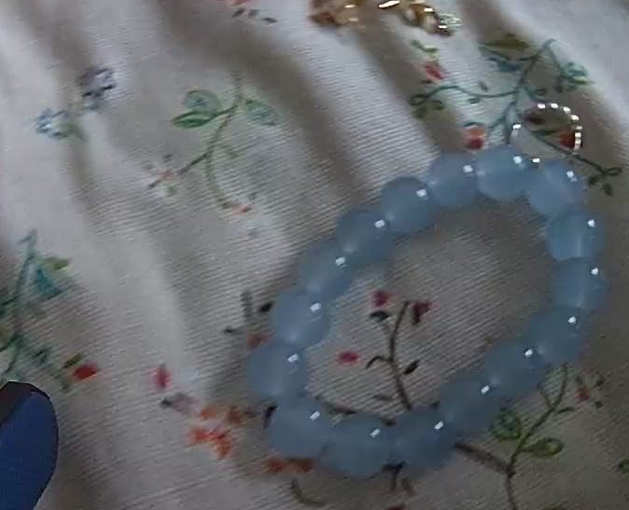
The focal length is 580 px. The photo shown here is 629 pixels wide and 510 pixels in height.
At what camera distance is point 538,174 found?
14.6 centimetres

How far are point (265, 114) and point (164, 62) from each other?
29 millimetres

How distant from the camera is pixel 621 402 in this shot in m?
0.126

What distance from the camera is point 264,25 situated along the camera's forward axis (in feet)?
0.530

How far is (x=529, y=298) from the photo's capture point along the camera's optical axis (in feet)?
0.449

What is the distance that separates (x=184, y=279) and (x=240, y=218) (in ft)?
0.058

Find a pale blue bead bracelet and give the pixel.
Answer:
(423,306)

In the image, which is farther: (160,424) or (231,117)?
(231,117)

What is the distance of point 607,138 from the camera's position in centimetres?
15.2

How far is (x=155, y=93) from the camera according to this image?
6.05 inches

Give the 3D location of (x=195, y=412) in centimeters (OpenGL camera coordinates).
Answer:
(-2.3, -3.0, -12.7)

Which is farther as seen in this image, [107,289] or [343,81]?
[343,81]

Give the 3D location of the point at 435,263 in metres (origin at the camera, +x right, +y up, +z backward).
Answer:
(0.025, -0.002, -0.142)

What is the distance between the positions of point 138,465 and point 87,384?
0.019m

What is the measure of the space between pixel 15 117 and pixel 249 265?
66mm

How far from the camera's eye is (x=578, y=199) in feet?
0.475

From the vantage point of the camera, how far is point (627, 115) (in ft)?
0.507
